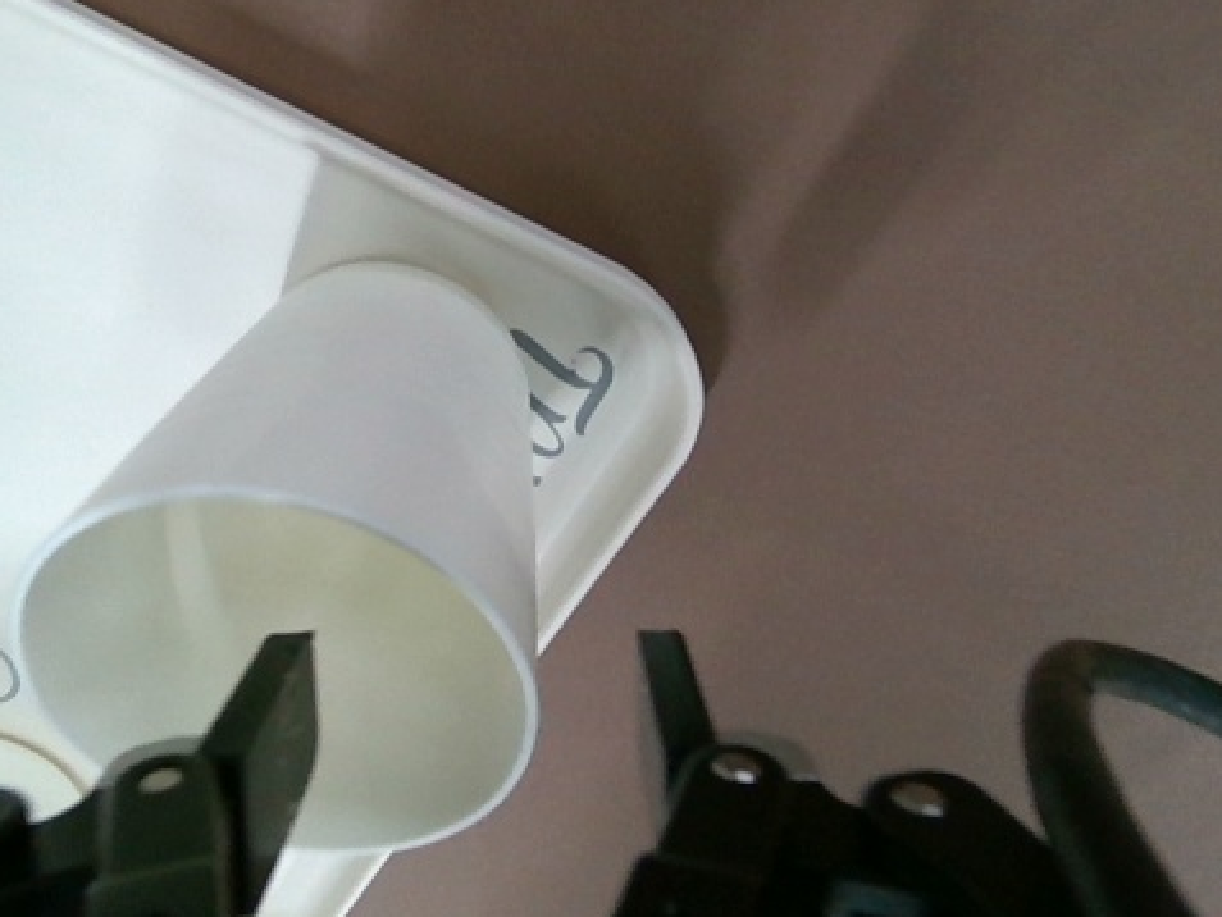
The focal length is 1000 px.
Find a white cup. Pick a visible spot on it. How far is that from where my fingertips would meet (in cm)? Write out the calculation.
Where the fingertips would meet: at (473, 677), depth ≈ 16.4 cm
White cup: at (336, 485), depth ≈ 12.3 cm
Ahead = object depth - fingertip depth = 12.3 - 16.4 = -4.1 cm
Right of the fingertips ≈ -1.4 cm
Down from the fingertips ≈ -3.9 cm
Total distance = √(ahead² + right² + down²) = √((-4.1)² + (-1.4)² + (-3.9)²) = 5.8 cm
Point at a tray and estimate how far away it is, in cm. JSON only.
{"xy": [1, 216], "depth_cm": 20.0}
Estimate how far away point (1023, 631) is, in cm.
23.4
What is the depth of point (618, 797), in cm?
28.1
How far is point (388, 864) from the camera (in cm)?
30.8
